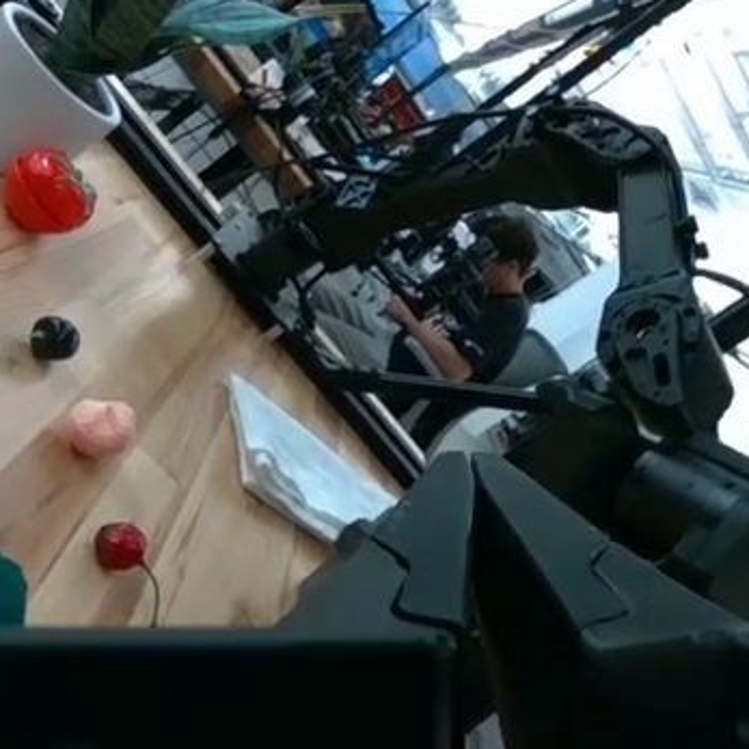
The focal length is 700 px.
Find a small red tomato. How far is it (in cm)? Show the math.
Location: (50, 197)
Opposite edges: (50, 150), (50, 232)
Span in pixels = 232 - 150 = 82 px
Physical span ≈ 5.2 cm
Depth = focal length * physical span / span in pixels = 700 * 5.2 / 82 = 44.4 cm
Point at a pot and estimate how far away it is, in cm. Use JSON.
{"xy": [7, 109], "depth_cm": 44.3}
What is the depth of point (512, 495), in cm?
8.9
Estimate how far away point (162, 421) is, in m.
0.457
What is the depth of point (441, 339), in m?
2.358
